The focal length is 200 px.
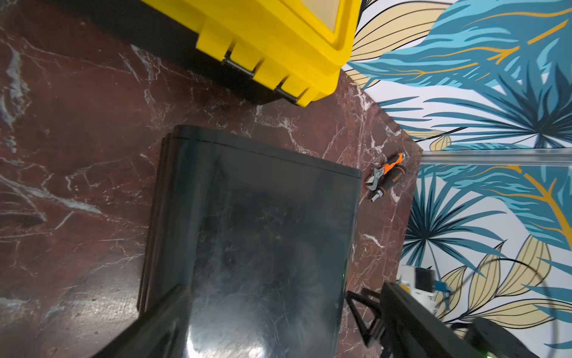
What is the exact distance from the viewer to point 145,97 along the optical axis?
0.251 m

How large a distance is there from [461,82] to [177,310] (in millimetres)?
562

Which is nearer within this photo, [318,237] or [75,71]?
[318,237]

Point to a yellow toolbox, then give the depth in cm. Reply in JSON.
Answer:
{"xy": [279, 41], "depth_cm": 17.0}

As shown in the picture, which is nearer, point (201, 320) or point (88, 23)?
point (201, 320)

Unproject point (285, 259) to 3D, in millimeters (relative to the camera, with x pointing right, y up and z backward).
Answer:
(1, -63, -165)

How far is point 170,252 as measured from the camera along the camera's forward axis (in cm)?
12.9

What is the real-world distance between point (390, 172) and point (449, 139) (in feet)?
0.767

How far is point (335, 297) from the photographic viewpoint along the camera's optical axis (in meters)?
0.205

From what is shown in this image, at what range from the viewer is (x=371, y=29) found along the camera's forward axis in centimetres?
34.7

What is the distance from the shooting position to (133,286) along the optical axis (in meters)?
0.259

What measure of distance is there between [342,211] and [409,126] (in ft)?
1.803

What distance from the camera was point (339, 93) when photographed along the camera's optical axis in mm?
452

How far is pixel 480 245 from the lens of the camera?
1.921 feet

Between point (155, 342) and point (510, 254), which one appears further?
point (510, 254)

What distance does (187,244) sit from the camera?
0.419ft

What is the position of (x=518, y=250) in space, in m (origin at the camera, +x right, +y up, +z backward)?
(0.618, -0.179, -0.527)

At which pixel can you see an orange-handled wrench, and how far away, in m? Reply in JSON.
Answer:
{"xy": [386, 173], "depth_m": 0.587}

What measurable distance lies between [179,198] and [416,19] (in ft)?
1.345
